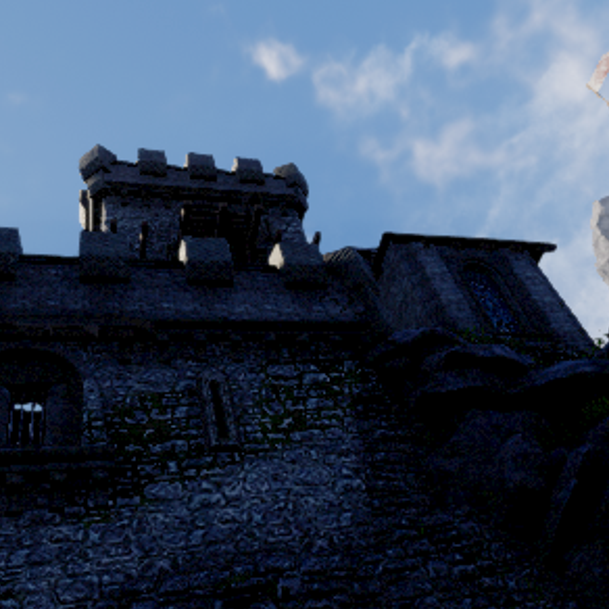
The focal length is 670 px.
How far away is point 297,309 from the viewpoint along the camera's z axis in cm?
2027

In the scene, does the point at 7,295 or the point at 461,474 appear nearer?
the point at 461,474

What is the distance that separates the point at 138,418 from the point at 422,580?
25.4 ft

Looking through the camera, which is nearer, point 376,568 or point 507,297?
point 376,568

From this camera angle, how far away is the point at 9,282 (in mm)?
18537

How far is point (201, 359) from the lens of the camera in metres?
18.2

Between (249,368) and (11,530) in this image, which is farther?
(249,368)

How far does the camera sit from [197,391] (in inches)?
688

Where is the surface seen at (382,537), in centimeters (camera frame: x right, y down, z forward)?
(183, 544, 1504)

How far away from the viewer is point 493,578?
1422 centimetres

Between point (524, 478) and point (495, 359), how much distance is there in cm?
375

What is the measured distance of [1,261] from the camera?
18526mm

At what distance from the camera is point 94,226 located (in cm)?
3421

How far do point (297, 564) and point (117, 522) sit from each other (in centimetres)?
395

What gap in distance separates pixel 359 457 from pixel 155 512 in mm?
5300

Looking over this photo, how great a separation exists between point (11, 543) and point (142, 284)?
27.4ft

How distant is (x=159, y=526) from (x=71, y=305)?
7.02 m

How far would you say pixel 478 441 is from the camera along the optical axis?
55.6 ft

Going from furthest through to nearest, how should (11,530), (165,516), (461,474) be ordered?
(461,474) → (165,516) → (11,530)

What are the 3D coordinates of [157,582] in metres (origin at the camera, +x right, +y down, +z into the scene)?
(-2.96, 5.69, 13.22)

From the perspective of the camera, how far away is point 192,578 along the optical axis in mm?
13188

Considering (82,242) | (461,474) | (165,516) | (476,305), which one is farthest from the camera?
(476,305)

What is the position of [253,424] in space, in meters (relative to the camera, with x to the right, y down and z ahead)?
(-1.29, 3.15, 17.00)
